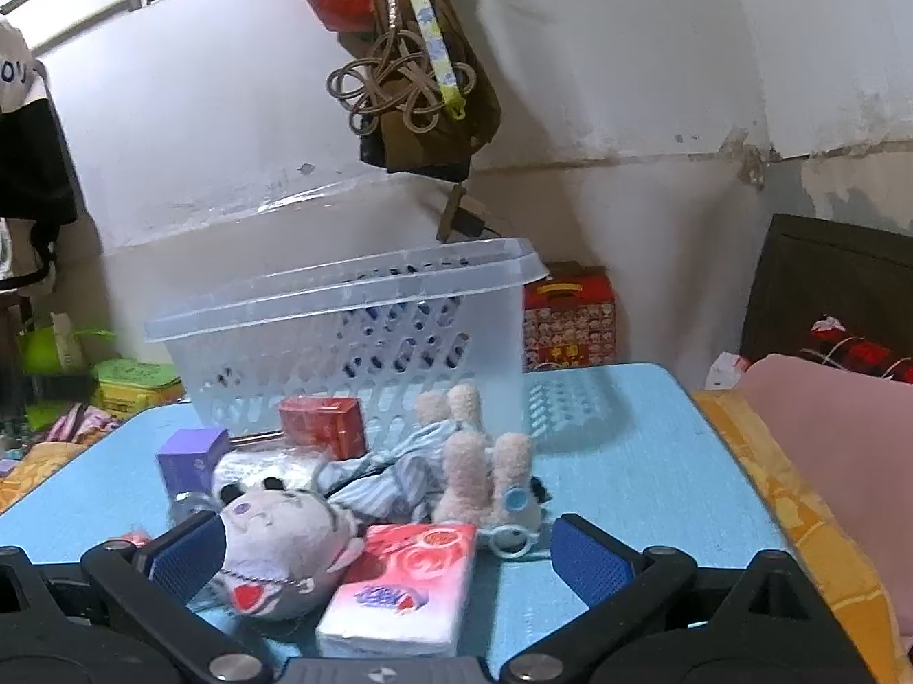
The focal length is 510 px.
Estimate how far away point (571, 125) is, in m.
1.004
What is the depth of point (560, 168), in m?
1.043
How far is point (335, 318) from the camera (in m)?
0.296
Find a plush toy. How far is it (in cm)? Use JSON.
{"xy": [290, 542], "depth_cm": 19.7}
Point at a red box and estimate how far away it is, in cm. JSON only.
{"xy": [325, 422], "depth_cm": 30.3}
